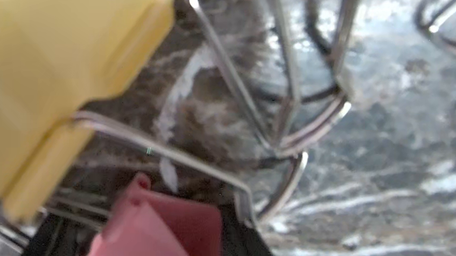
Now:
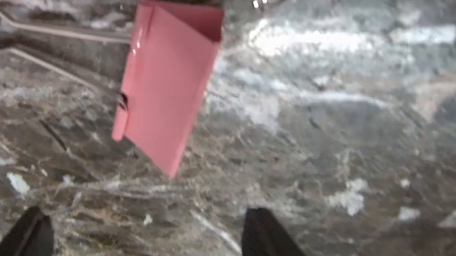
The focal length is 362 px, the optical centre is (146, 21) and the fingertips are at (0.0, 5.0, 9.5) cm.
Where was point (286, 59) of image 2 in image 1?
[302, 230]
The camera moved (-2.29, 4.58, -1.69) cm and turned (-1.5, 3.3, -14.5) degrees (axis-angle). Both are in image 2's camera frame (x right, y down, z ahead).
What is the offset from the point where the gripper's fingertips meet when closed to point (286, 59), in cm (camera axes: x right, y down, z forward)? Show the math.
Same point in image 1: (302, 230)
Lens distortion: small
Without the rotation = (302, 230) rotated by (1.5, -3.3, 14.5) degrees = (222, 243)
Shift in y = 243 - 59 = 184 px
Pixels from centre = 243 - 21 = 222 px
Depth = (focal length × move down - pixels from centre × move ahead) / shift = (362 × 4.58 - 222 × (-1.69)) / 184 = (1657.96 - (-375.18)) / 184 = 2033.14 / 184 = 11.0 cm
Right of the camera = (x - centre x) × depth / focal length = (286 - 146) × 11.0 / 362 = 4.3 cm
Down from the camera = (y - centre y) × depth / focal length = (59 - 21) × 11.0 / 362 = 1.2 cm
From the fingertips = (right, down, depth) - fingertips = (4.3, 1.2, 11.0) - (0.0, 5.0, 9.5) = (4.3, -3.8, 1.5) cm
If I closed now, would that point be between the fingertips? no
